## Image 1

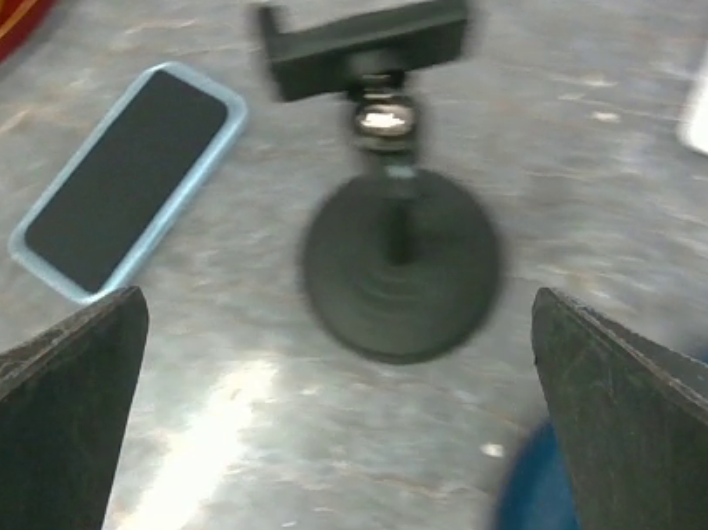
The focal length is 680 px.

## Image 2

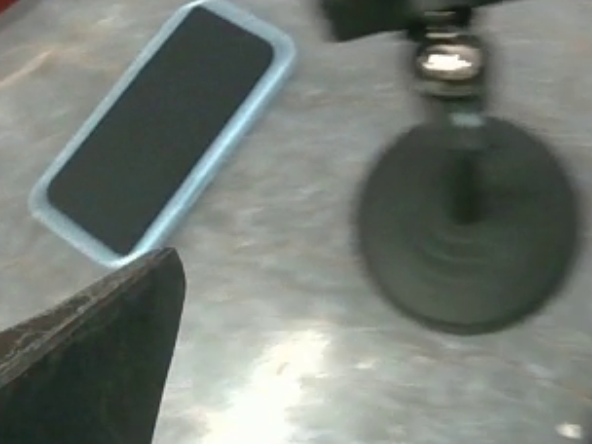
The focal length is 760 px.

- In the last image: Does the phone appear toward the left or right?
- left
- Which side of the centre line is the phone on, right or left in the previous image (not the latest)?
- left
